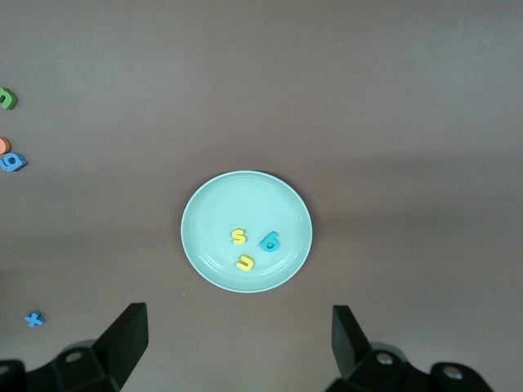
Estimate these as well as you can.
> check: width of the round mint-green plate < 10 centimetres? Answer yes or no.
no
